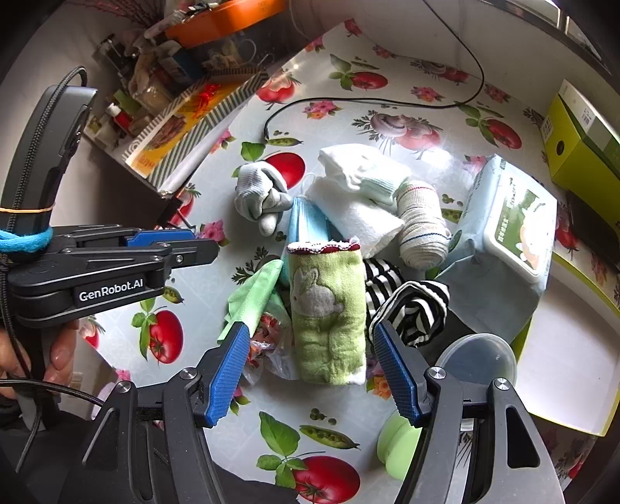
If this photo were flipped top to bottom, which half would the part of the striped cloth near x=416, y=307 appear in, right or left?
right
Which side of the image, right or left, is farther from the striped cloth near x=416, y=307?
left
